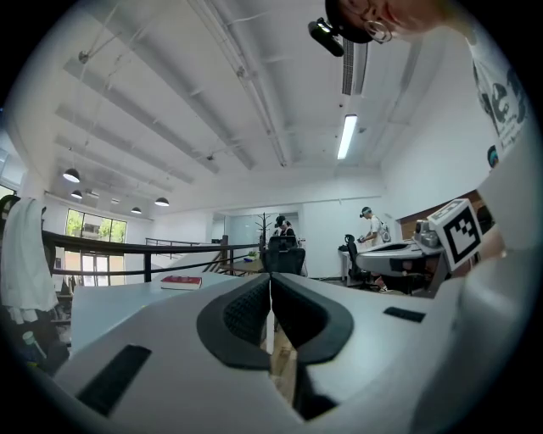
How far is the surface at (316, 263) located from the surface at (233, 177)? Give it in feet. 13.5 ft
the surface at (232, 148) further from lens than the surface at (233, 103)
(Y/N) Y
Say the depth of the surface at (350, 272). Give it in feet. 7.1 ft
